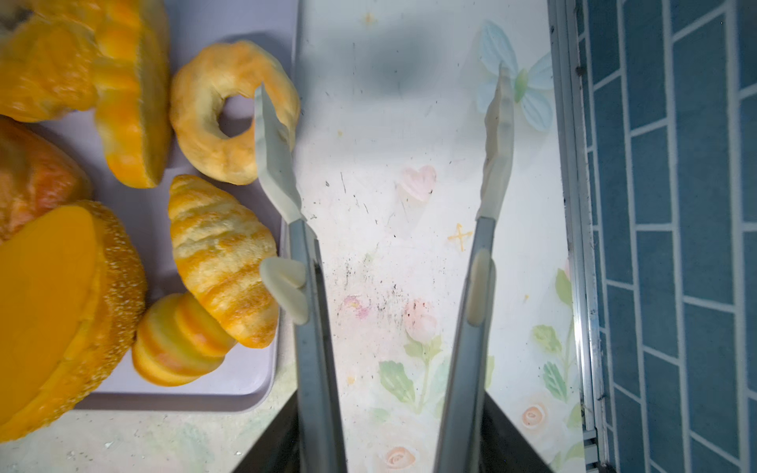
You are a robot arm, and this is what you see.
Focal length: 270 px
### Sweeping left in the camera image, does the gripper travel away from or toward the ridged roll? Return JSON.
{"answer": "toward"}

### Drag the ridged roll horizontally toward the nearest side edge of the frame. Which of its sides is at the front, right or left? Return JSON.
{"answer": "left"}

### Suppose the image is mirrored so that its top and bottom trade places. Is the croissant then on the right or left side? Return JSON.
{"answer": "left"}

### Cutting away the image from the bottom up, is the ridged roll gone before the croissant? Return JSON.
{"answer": "yes"}

